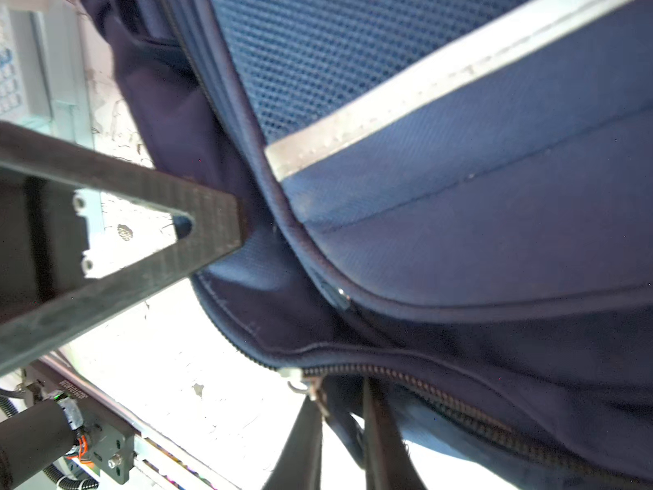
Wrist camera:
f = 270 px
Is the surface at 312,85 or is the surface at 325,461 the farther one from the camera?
the surface at 325,461
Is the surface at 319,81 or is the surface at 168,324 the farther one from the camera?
the surface at 168,324
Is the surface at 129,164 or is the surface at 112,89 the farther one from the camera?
the surface at 112,89
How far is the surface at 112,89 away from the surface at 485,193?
12.2 in
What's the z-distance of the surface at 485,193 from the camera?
2.4 in
